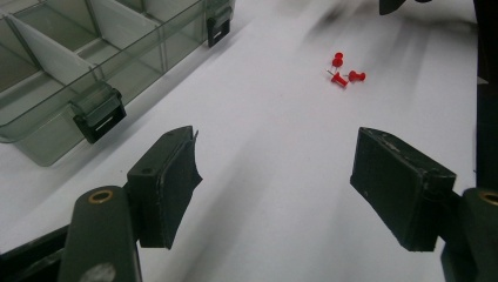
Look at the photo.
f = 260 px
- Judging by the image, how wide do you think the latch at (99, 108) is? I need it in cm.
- 2.8 cm.
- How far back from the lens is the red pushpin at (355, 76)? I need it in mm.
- 222 mm.
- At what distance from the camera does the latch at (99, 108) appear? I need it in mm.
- 135 mm.
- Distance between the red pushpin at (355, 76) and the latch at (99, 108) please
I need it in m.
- 0.198 m.
